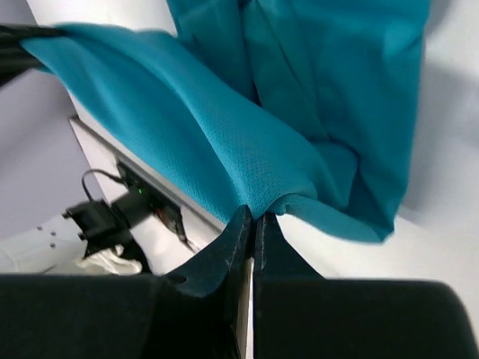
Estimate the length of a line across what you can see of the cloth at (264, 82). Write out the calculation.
True span ≈ 22.1 cm
Endpoints: (31, 53), (416, 101)
Apparent span = √((416 - 31)² + (101 - 53)²) = 388 px
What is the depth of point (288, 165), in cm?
15.7
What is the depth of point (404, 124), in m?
0.212
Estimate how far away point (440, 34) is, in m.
0.178
